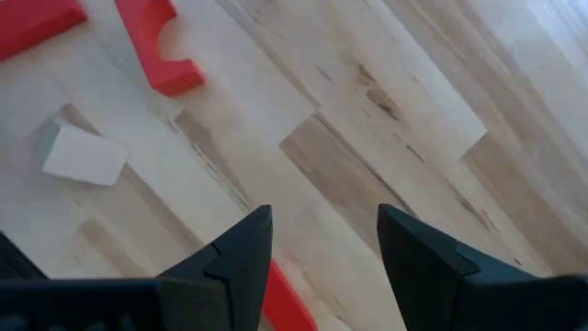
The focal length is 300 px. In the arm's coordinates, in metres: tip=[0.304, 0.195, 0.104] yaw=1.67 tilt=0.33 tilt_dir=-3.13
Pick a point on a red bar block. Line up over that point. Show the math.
Red bar block: pixel (287, 313)
Going straight down, the gripper lands at: (310, 187)
Offset right in the picture ~ -0.017 m
Offset up in the picture ~ -0.089 m
Picture right, in the arm's axes = (cos(yaw), sin(yaw)) = (cos(1.67), sin(1.67)) = (-0.099, 0.995)
Picture up, in the arm's axes = (-sin(yaw), cos(yaw)) = (-0.995, -0.099)
Move = offset right * picture right + offset up * picture up = -0.017 * (-0.099, 0.995) + (-0.089) * (-0.995, -0.099) = (0.090, -0.008) m
New position = tip + move = (0.304, 0.195) + (0.090, -0.008) = (0.394, 0.187) m
Distance to move = sqrt(0.090**2 + (-0.008)**2) = 0.090 m
Lined up to begin with (within 0.02 m)? 0.090 >= 0.02, so no
